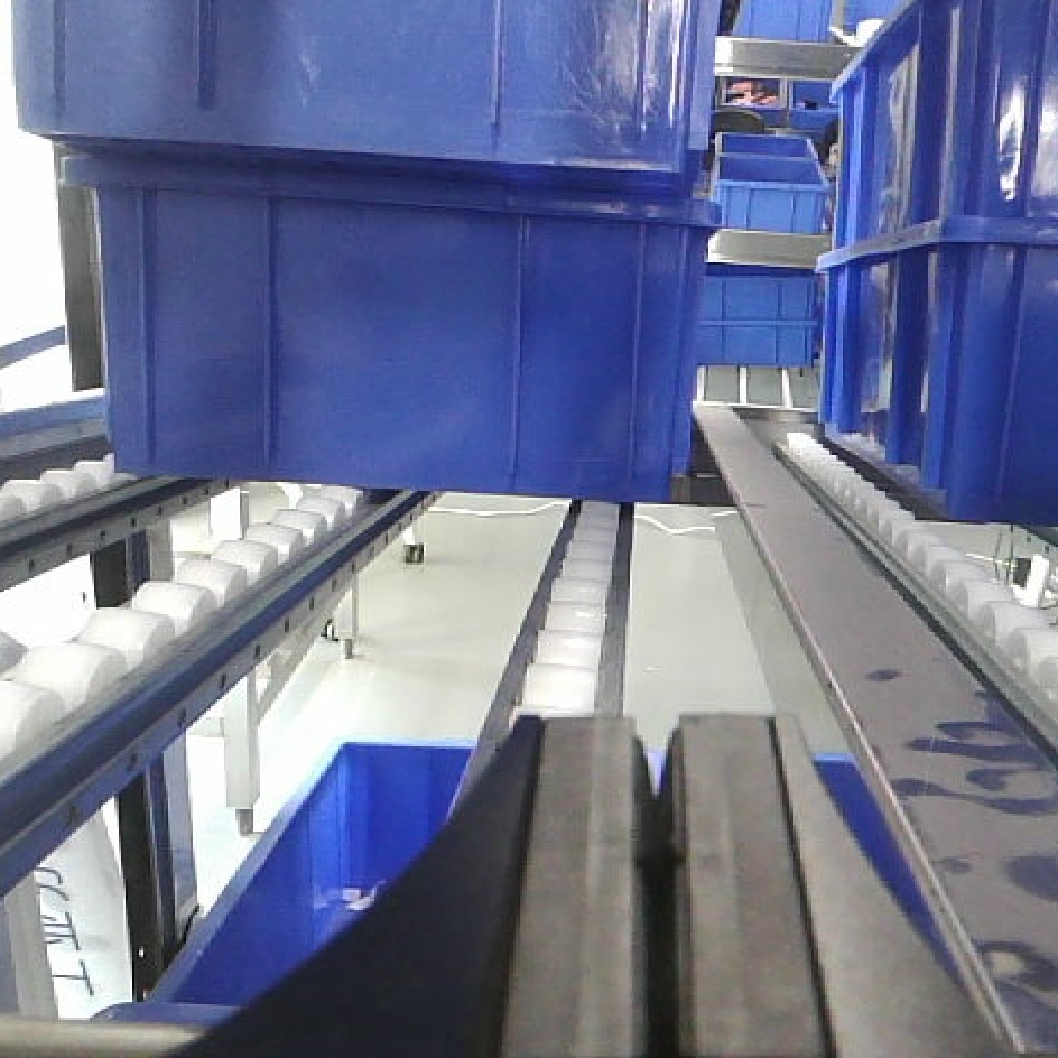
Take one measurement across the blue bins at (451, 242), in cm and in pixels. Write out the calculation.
Actual size: about 32.0 cm
Edge pixels: (101, 242), (704, 242)
Size in the image = 704 - 101 = 603 px
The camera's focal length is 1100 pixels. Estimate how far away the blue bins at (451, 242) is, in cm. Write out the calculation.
Distance = focal length * actual size / size in the image = 1100 * 32.0 / 603 = 58.4 cm
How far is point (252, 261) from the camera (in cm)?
59.8
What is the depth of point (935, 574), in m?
0.521
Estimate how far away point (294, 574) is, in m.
0.535
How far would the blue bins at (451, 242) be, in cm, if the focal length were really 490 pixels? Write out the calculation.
Distance = focal length * actual size / size in the image = 490 * 32.0 / 603 = 26.0 cm
